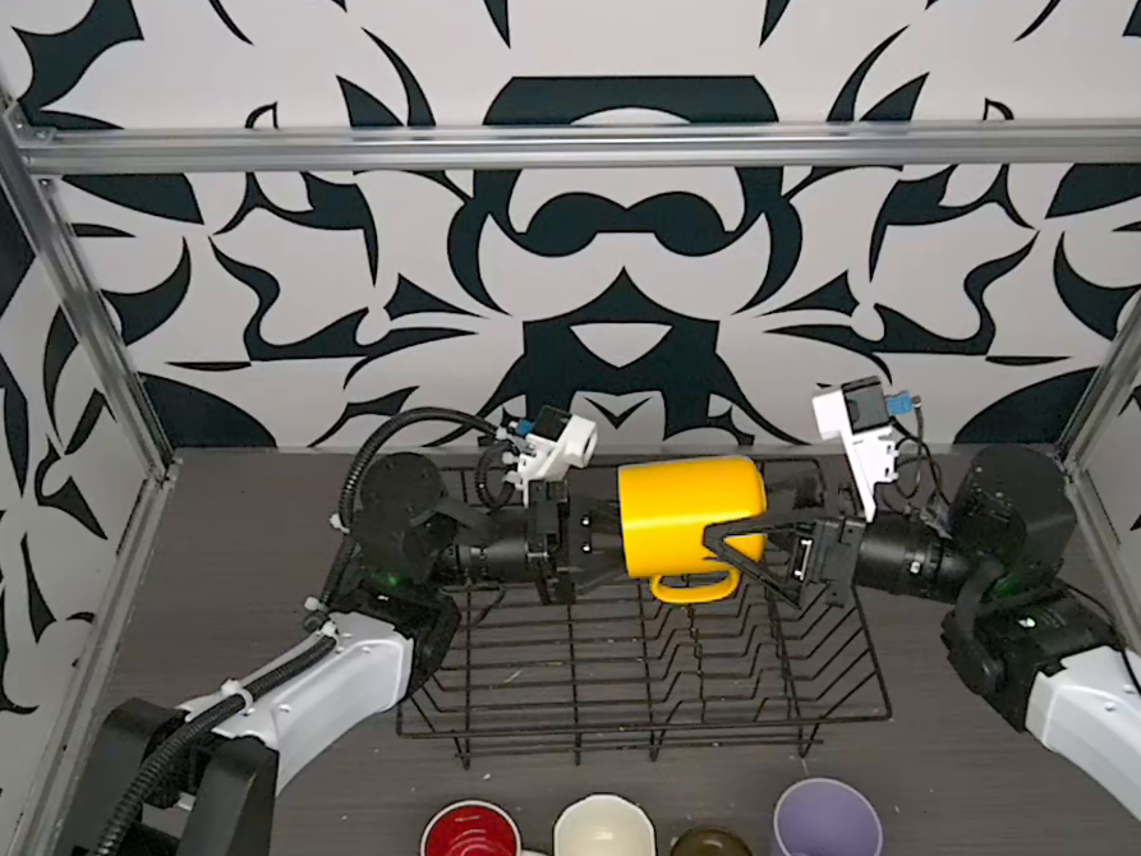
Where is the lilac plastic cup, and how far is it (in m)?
(826, 828), 0.814 m
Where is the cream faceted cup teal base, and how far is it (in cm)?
(606, 851), 87.8 cm
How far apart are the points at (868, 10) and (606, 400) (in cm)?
51.1
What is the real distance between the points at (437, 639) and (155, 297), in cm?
66.6
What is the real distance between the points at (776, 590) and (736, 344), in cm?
58.3
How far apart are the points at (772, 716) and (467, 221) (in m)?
0.608
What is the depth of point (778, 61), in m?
0.901
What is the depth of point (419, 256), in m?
1.069
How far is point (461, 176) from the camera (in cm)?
100.5
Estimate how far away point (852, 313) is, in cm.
113.3
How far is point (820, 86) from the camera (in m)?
0.929
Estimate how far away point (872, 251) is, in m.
1.073
